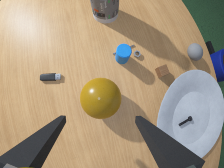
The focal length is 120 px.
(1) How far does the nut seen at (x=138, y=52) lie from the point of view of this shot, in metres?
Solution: About 0.231 metres.
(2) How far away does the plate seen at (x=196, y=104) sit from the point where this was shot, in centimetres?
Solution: I'd say 22.2 centimetres.
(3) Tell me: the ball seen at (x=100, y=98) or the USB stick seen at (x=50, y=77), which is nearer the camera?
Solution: The ball is nearer.
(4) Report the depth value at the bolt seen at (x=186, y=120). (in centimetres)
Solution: The depth is 20.9 centimetres.
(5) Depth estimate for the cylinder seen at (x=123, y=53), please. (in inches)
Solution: Depth: 7.5 inches.
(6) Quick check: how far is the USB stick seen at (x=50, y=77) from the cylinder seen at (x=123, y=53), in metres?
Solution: The distance is about 0.149 metres.
